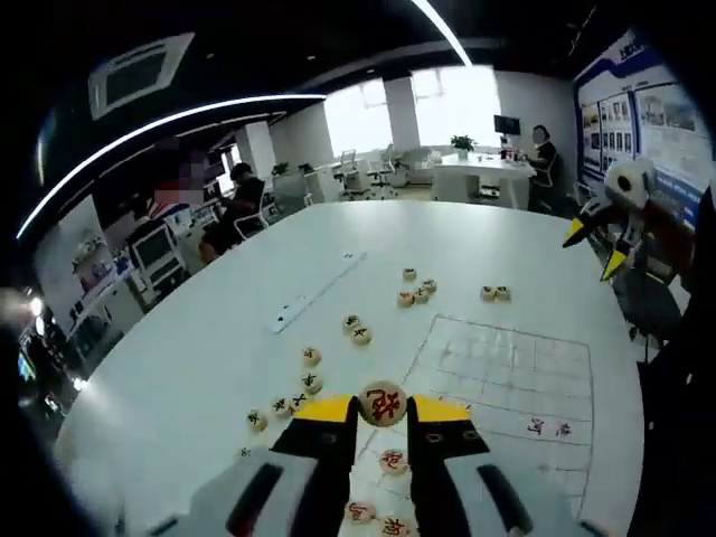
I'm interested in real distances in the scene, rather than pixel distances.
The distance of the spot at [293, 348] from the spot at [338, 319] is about 9 cm.
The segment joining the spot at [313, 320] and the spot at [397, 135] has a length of 485 cm.
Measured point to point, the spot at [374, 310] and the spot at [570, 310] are 33 cm apart.
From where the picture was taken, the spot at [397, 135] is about 401 cm away.
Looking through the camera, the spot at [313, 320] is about 38 cm away.
